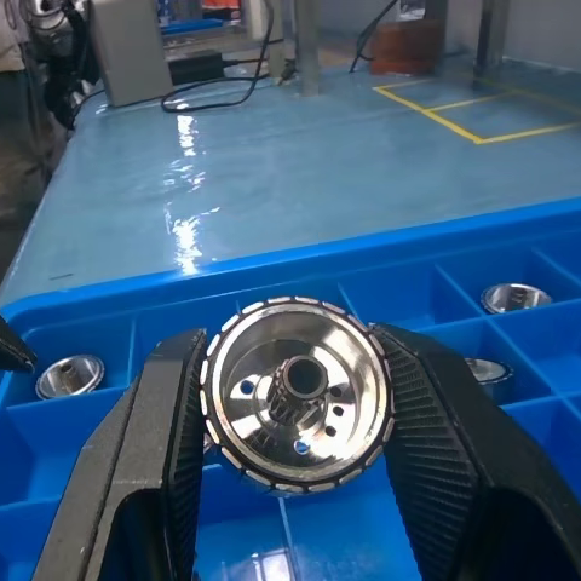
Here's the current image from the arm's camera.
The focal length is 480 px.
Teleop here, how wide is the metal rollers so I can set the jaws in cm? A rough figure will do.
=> 3 cm
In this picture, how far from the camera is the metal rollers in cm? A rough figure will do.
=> 8 cm
